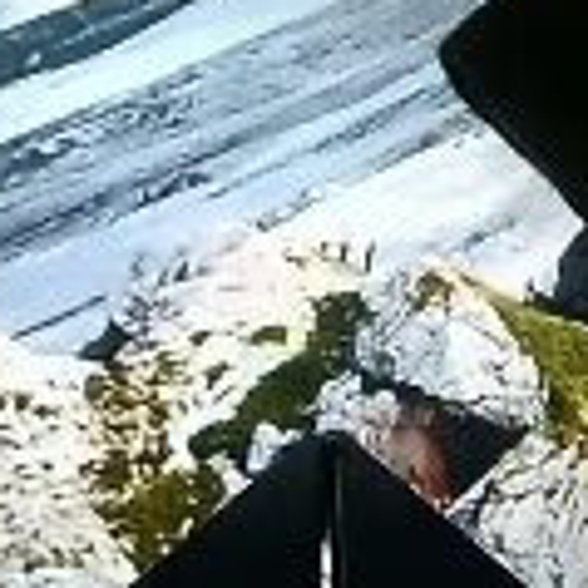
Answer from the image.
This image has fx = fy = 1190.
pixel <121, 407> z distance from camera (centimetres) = 32.0
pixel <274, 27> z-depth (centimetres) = 32.7
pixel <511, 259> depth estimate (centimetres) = 33.8
